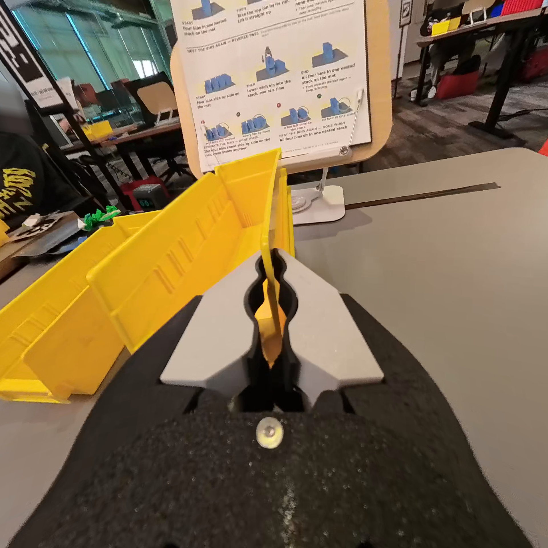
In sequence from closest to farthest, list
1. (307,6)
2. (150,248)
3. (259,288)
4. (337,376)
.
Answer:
(337,376)
(259,288)
(150,248)
(307,6)

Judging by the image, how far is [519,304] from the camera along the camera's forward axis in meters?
0.254

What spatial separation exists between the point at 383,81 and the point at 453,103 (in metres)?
4.094

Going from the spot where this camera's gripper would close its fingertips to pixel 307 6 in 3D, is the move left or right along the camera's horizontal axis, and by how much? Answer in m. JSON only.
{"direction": "right", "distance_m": 0.050}

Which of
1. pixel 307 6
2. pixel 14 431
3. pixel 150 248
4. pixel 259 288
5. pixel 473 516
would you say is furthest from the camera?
pixel 307 6

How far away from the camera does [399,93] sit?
430.1 centimetres

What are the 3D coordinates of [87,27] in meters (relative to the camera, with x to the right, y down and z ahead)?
(-3.768, -4.973, 4.644)

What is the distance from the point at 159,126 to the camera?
2.268 metres

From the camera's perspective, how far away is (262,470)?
0.144 ft

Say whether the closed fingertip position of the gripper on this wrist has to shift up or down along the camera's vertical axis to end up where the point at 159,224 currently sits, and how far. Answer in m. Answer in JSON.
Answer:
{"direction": "up", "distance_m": 0.028}

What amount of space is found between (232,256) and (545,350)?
0.345 metres

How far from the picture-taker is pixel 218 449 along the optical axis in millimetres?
47

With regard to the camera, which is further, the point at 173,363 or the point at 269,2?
the point at 269,2

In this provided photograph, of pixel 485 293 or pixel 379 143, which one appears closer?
pixel 485 293

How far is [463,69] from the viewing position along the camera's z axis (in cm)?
318.0

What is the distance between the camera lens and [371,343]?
74mm

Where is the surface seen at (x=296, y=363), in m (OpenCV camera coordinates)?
(0.007, 0.027, 0.069)

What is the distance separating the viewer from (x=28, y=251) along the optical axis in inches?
22.80

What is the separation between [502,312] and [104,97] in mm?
7142

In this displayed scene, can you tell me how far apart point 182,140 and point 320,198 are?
2.258 m

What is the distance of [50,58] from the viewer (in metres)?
4.280

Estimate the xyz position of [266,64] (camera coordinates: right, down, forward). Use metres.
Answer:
(-0.012, -0.329, 0.361)

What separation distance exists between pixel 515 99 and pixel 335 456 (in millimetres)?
4380

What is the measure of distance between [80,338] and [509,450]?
16.31 inches

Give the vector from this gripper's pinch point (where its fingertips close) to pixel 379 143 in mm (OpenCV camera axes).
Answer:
(167, -190, 210)

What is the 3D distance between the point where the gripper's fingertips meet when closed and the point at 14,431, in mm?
377
